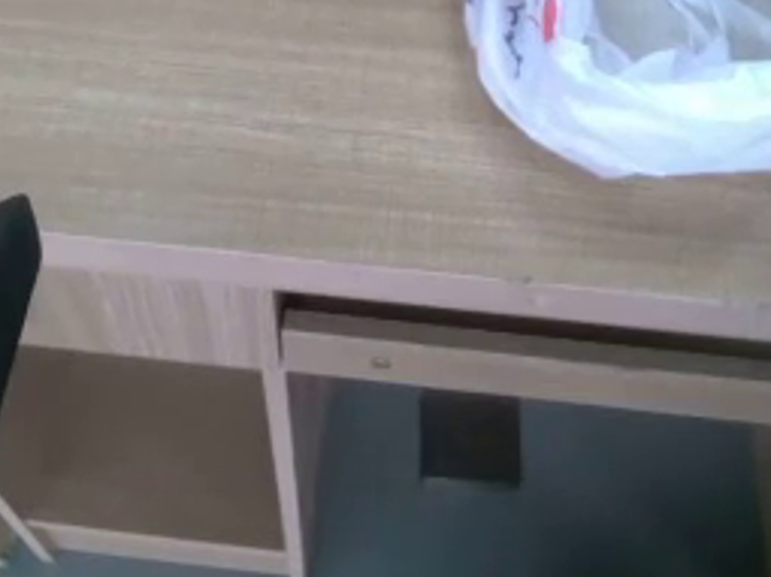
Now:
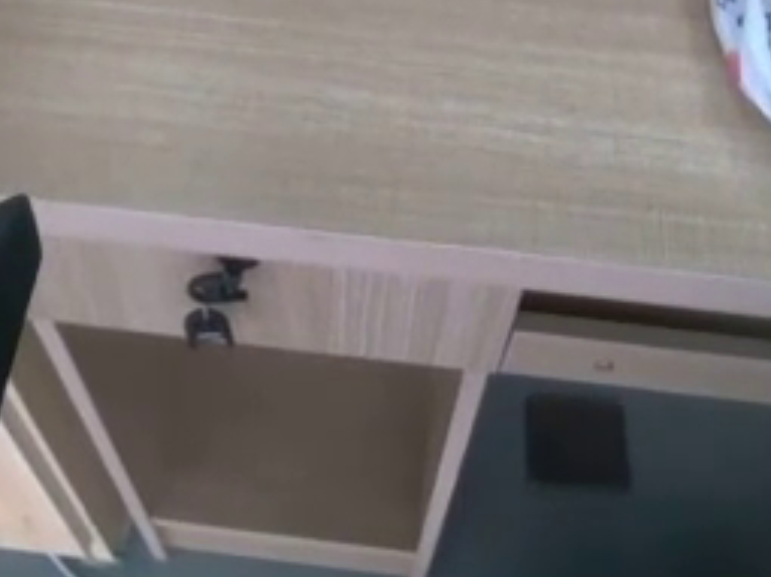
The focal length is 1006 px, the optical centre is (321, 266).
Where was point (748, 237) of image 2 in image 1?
[475, 233]
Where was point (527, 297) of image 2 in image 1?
[282, 297]
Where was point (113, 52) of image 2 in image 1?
out of view
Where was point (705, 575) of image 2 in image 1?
[594, 572]
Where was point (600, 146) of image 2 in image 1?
[340, 143]
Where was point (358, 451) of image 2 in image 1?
[236, 451]
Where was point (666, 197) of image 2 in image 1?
[399, 194]
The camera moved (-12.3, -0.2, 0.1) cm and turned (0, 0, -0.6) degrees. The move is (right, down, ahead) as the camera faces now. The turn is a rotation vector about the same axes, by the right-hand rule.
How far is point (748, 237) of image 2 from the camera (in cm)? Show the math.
In image 1: (475, 233)
Lens distortion: small
With the camera's turn undone = (475, 233) rotated by (0, 0, 0.6) degrees = (475, 235)
Parallax in x = 475 - 748 = -273 px
Pixels from centre = 475 - 321 = 154 px
Depth = (focal length * move right - pixels from centre * move ahead) / parallax = (1006 * (-12.3) - 154 * 0.1) / (-273) = (-12373.8 - 15.4) / (-273) = -12389.2 / (-273) = 45.4 cm
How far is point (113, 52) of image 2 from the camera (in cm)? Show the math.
In image 1: out of view, so can't triangulate
Estimated depth: about 50.5 cm
